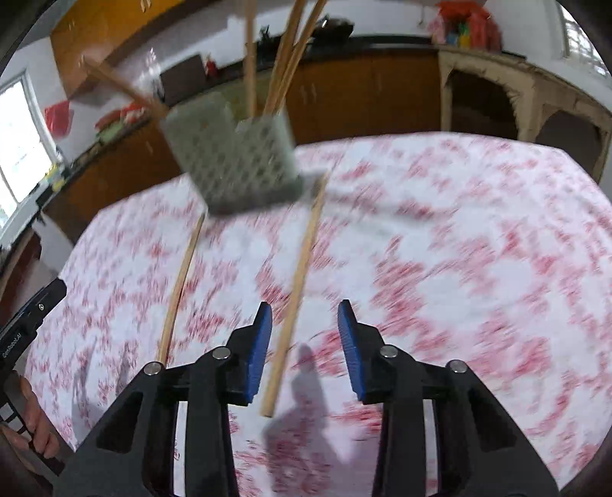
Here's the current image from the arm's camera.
Q1. Tell me which of the surface at (357, 424) and the surface at (306, 348) sits nearer to the lens. Use a full sentence.
A1. Of the surface at (357, 424) and the surface at (306, 348), the camera is closer to the surface at (357, 424).

Q2. Tell me which of the surface at (116, 335) and the surface at (251, 427) sits nearer to the lens. Use a full sentence.
A2. Of the surface at (116, 335) and the surface at (251, 427), the camera is closer to the surface at (251, 427).

Q3. Tell me which of the surface at (347, 408) and the surface at (352, 346) sits nearer to the lens. Use a full sentence.
A3. Of the surface at (347, 408) and the surface at (352, 346), the camera is closer to the surface at (352, 346).

Q4. What is the distance between the camera and the surface at (404, 99)? Use a full sentence.
A4. By my estimate, the surface at (404, 99) is 109 centimetres from the camera.

